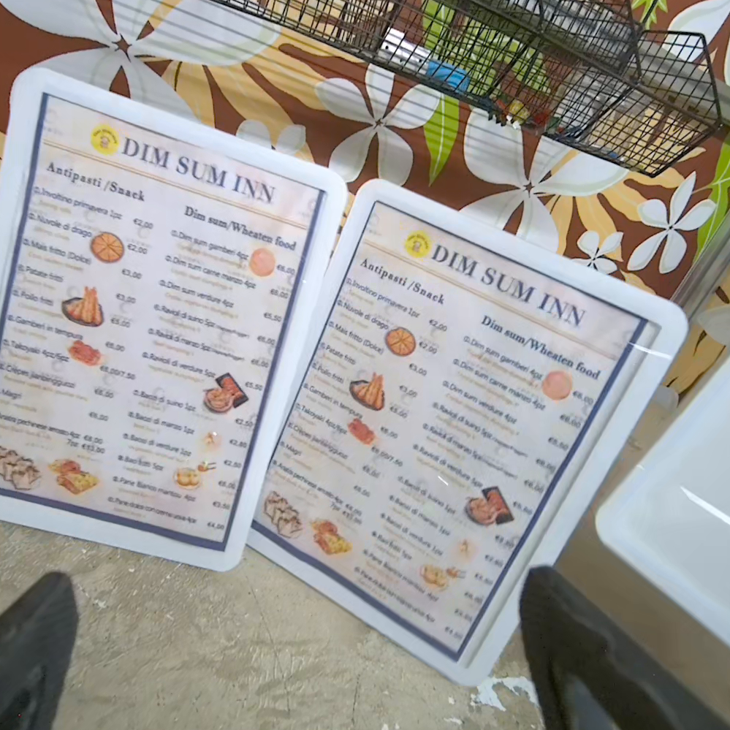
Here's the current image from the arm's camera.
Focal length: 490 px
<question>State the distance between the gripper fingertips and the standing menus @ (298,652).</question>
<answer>0.207m</answer>
